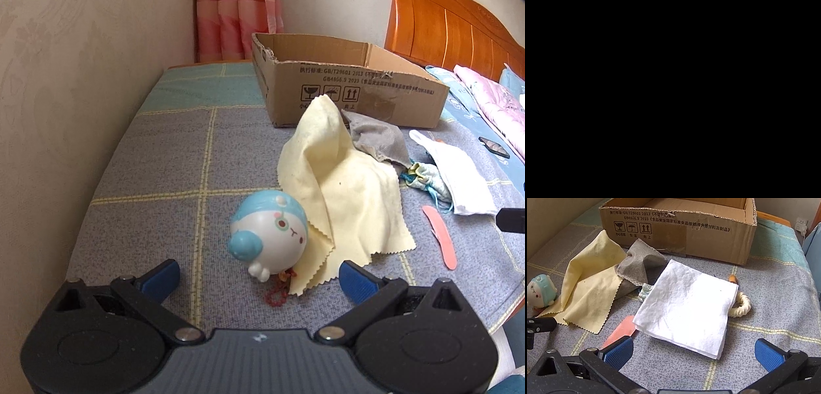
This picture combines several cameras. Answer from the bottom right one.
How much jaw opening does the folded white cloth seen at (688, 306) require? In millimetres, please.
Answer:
The true width of the folded white cloth seen at (688, 306) is 91 millimetres.
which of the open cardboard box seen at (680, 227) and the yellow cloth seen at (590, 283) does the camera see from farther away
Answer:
Of the open cardboard box seen at (680, 227) and the yellow cloth seen at (590, 283), the more distant from the viewpoint is the open cardboard box.
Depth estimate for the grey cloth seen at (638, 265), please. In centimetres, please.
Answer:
Seen from the camera, the grey cloth seen at (638, 265) lies at a depth of 23 centimetres.
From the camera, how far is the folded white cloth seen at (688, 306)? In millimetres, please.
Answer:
From the viewpoint of this photo, the folded white cloth seen at (688, 306) is 216 millimetres away.
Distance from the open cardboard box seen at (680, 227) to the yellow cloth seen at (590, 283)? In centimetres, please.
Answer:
Straight-line distance, the yellow cloth seen at (590, 283) to the open cardboard box seen at (680, 227): 15 centimetres.
